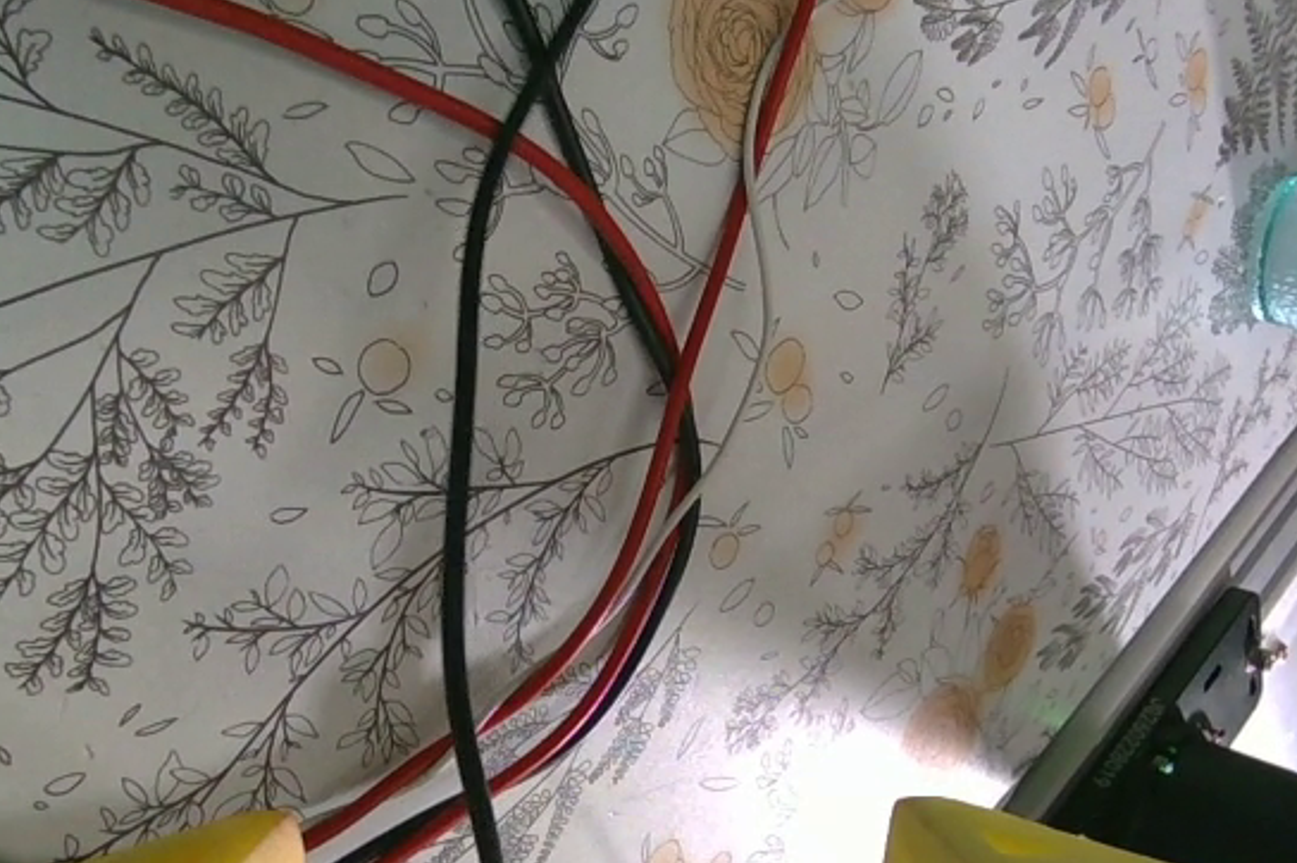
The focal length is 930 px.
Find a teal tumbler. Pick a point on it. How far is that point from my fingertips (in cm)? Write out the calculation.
Where the fingertips would meet: pixel (595, 851), depth ≈ 9.4 cm
Teal tumbler: pixel (1293, 234), depth ≈ 32.1 cm
Ahead = object depth − fingertip depth = 32.1 − 9.4 = 22.7 cm
Right of the fingertips ≈ 24.8 cm
Down from the fingertips ≈ -13.1 cm
Total distance = √(ahead² + right² + down²) = √(22.7² + 24.8² + (-13.1)²) = 36.1 cm
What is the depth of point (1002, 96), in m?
0.230
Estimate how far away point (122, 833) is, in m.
0.140
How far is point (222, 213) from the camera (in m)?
0.131
